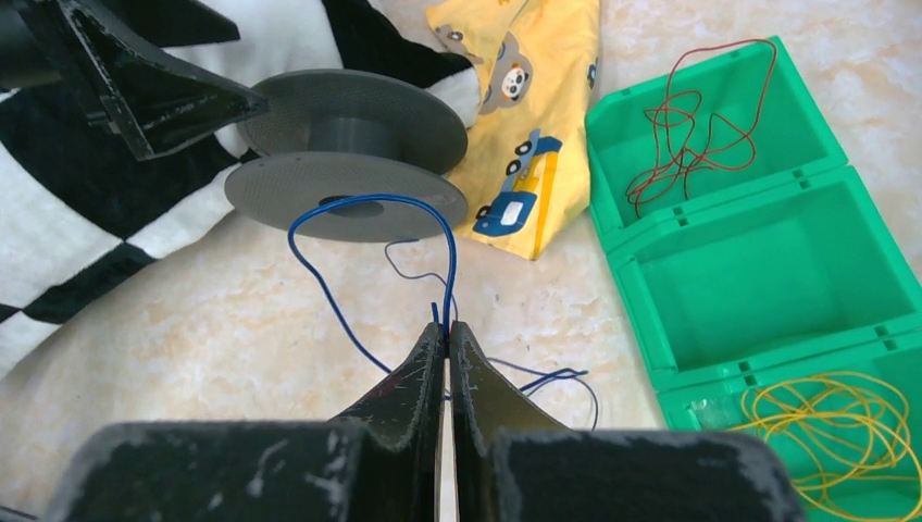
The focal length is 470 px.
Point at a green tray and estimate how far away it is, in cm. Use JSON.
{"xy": [767, 280], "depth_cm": 40.2}
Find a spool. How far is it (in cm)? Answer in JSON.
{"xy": [357, 135], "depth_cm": 38.5}
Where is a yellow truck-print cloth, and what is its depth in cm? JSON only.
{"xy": [526, 40], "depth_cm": 48.8}
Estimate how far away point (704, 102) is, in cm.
41.0
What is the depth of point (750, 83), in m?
0.39
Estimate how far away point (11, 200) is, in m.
0.42
